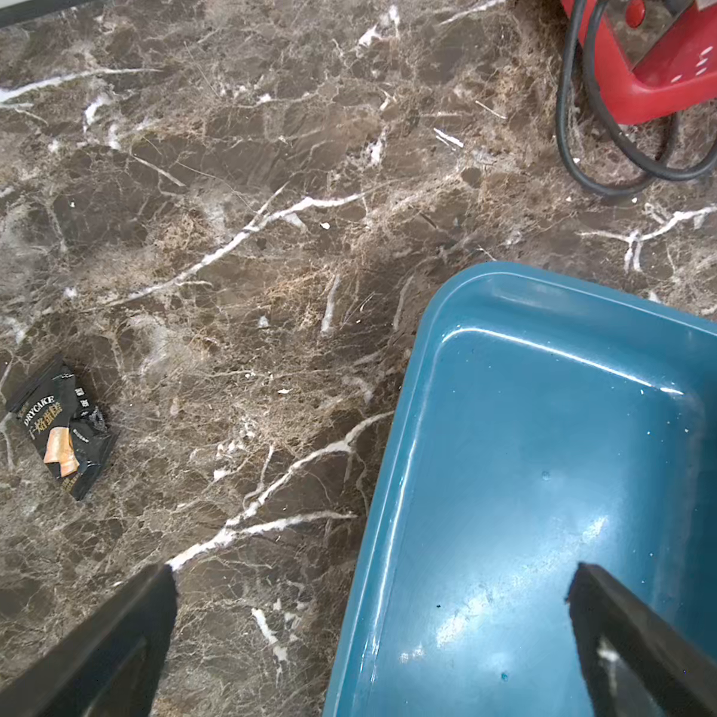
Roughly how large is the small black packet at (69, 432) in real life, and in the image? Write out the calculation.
Real size ≈ 7.7 cm
Edges: (30, 378), (98, 473)
Size in the image = √((98 - 30)² + (473 - 378)²) = 117 px
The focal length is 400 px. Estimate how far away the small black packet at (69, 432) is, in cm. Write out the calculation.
Distance from the camera = focal length · real size / size in the image = 400 · 7.7 / 117 = 26.3 cm
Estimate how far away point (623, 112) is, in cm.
30.5
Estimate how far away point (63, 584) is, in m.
0.269
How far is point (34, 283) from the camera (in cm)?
28.7
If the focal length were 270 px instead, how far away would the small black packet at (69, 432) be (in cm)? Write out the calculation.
Distance from the camera = focal length · real size / size in the image = 270 · 7.7 / 117 = 17.8 cm
